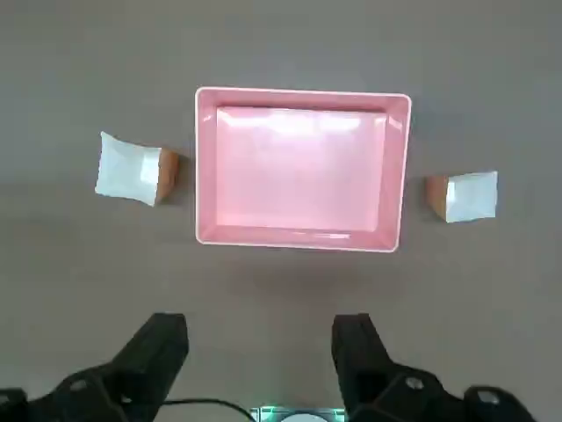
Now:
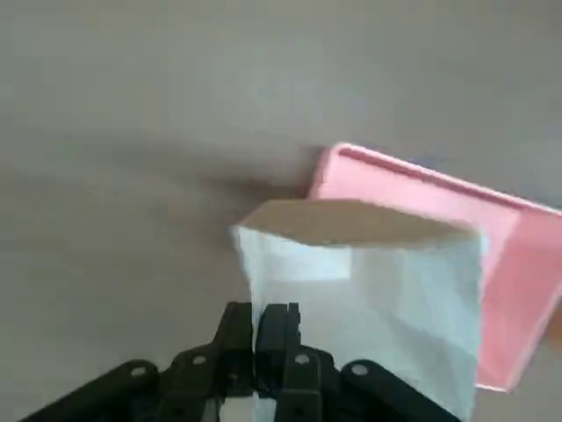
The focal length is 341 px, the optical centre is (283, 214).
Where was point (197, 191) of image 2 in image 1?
hidden
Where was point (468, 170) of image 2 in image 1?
[332, 91]
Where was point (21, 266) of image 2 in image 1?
[42, 247]
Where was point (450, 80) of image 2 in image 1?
[292, 30]
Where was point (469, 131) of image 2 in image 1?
[321, 62]
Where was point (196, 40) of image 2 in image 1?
[112, 59]
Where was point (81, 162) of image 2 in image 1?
[62, 162]
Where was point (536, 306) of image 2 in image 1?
[400, 173]
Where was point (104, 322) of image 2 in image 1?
[104, 277]
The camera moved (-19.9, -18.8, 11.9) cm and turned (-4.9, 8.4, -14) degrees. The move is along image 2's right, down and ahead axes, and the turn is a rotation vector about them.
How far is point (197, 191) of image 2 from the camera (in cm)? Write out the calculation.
Same point in image 1: hidden, so can't triangulate
Depth ≈ 45.0 cm
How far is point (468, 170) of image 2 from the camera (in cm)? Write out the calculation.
Same point in image 1: (332, 91)
Lens distortion: small
Without the rotation = (332, 91) rotated by (4.9, -8.4, 14) degrees = (315, 69)
Disparity in x = 315 − 468 = -153 px
Pixels from centre = 315 − 283 = 32 px
Depth = (focal length × move right − pixels from centre × move ahead) ÷ disparity = (341 × (-19.9) − 32 × 11.9) ÷ (-153) = (-6785.9 − 380.8) ÷ (-153) = -7166.7 ÷ (-153) = 46.8 cm
